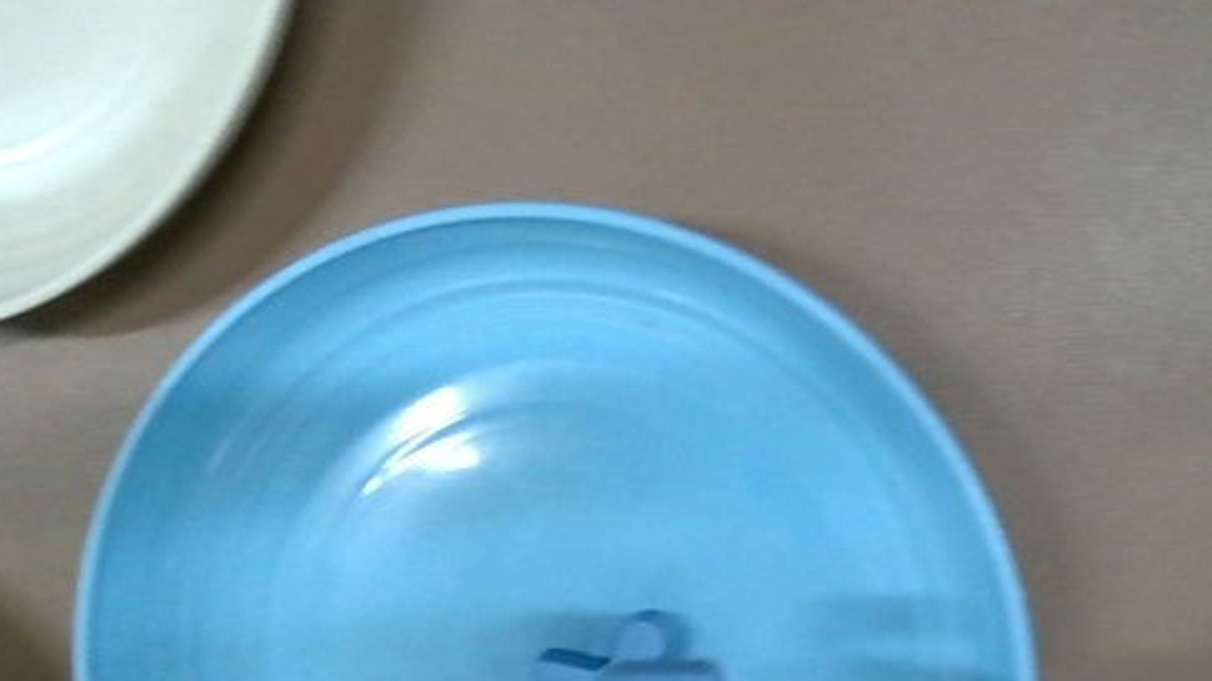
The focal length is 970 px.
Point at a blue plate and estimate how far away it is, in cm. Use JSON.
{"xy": [487, 434], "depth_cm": 21.3}
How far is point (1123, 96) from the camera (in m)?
0.192
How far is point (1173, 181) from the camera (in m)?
0.192
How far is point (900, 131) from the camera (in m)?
0.198
